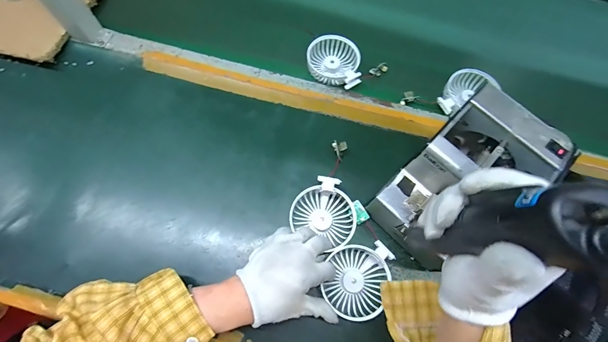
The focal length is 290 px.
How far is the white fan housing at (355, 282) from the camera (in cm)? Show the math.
Edges: (355, 244), (355, 321)
Physical span: about 10.2 cm
Span in pixels = 321 - 244 = 77 px
Depth = focal length * physical span / span in pixels = 290 * 10.2 / 77 = 38.4 cm
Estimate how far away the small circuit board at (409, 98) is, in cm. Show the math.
Edges: (399, 103), (418, 96)
Physical span: about 3.5 cm
Span in pixels = sqrt((418 - 399)^2 + (103 - 96)^2) = 20 px
Depth = focal length * physical span / span in pixels = 290 * 3.5 / 20 = 50.8 cm
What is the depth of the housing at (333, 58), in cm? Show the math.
Edges: (306, 59), (360, 59)
Physical span: about 9.6 cm
Span in pixels = 360 - 306 = 54 px
Depth = focal length * physical span / span in pixels = 290 * 9.6 / 54 = 51.6 cm
